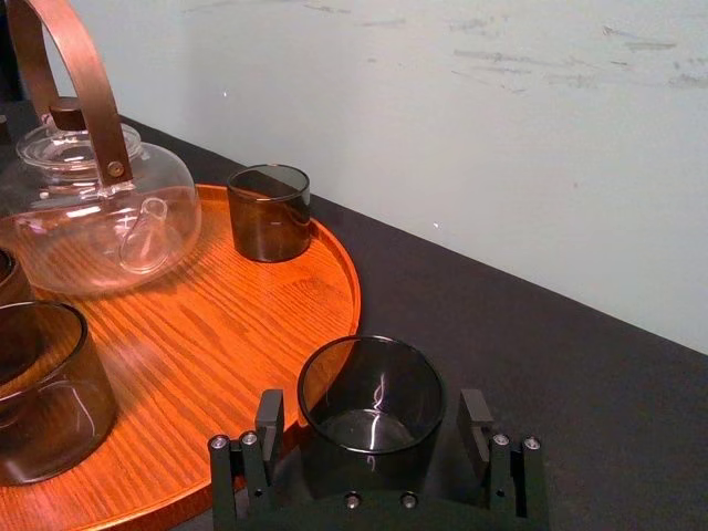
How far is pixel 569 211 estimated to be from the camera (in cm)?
32.2

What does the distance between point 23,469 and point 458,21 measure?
37.1cm

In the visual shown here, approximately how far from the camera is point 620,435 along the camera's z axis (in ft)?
0.793

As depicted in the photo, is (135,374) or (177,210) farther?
(177,210)

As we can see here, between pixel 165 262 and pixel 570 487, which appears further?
pixel 165 262

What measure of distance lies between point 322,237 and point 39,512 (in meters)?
0.254

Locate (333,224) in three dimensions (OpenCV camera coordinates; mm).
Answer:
(-23, -47, 424)

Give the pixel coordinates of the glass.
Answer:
(372, 388)

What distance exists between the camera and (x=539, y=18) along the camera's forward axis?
283 millimetres

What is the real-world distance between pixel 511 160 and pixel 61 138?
319 mm

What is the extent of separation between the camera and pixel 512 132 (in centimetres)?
32.3

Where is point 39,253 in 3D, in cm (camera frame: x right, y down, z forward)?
(-20.5, -1.2, 27.8)

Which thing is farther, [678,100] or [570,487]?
[678,100]

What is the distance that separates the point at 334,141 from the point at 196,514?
1.115 ft

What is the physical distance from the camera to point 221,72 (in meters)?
0.485

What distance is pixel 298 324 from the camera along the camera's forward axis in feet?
0.973

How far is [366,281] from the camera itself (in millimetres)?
348

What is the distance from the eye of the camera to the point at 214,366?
263 millimetres
